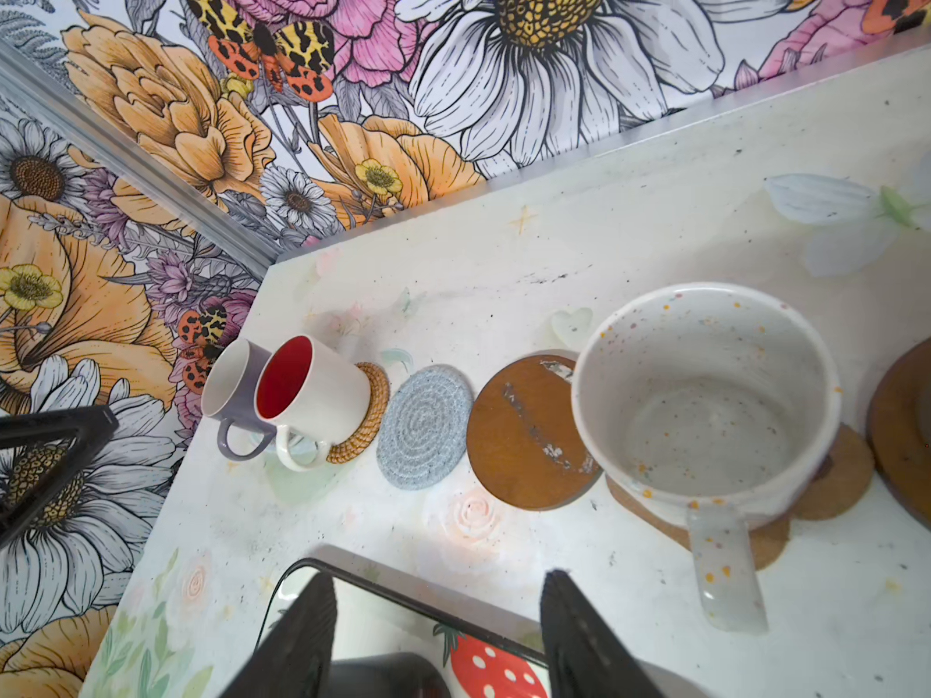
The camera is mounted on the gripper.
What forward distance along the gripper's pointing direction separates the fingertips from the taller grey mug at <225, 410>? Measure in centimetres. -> 28.3 centimetres
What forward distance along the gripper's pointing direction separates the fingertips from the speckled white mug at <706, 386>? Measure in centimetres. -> 13.5 centimetres
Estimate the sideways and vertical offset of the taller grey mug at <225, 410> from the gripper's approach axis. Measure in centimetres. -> 21.4 centimetres left, 13.0 centimetres down
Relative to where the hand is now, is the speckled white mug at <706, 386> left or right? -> right
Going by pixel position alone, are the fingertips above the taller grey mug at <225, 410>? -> no
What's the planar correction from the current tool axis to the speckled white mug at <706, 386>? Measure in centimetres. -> 15.9 centimetres right, 2.3 centimetres down
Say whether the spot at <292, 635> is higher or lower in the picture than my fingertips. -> lower
